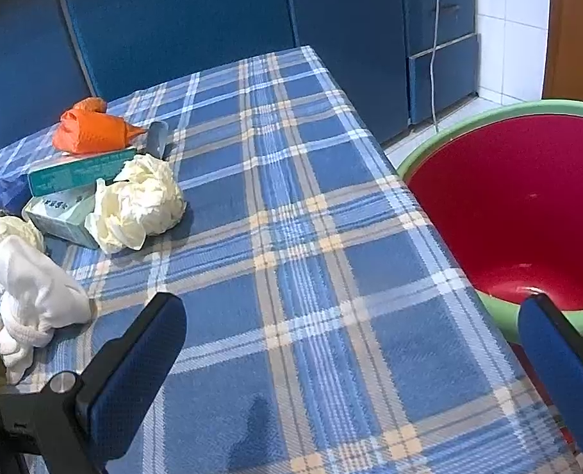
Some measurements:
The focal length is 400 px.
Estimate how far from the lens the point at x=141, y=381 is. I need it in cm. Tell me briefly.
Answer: Approximately 8.8 centimetres.
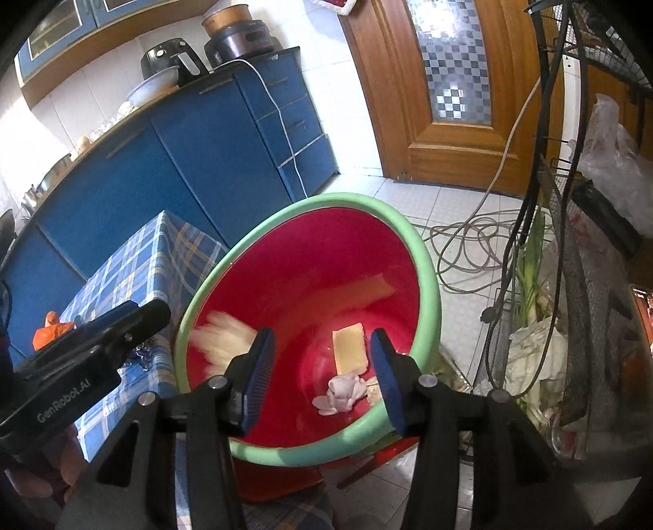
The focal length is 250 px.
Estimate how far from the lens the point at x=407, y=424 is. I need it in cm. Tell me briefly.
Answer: Approximately 6.2 centimetres.
